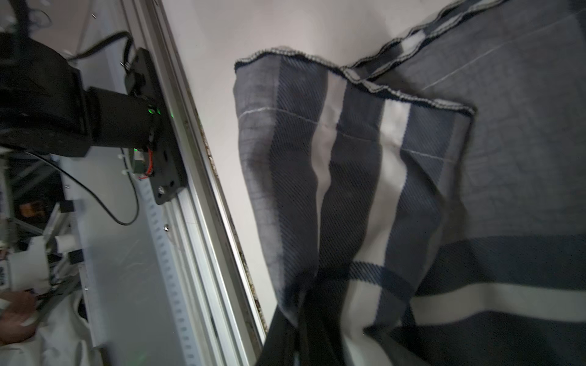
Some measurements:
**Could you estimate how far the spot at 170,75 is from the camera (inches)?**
10.1 in.

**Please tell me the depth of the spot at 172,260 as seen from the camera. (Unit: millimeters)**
280 mm.

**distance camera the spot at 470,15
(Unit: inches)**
4.0 in.

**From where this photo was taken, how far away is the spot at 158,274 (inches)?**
11.9 in.

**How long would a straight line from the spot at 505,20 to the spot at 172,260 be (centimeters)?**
36.5 cm.

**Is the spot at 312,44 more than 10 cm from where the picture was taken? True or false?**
True.

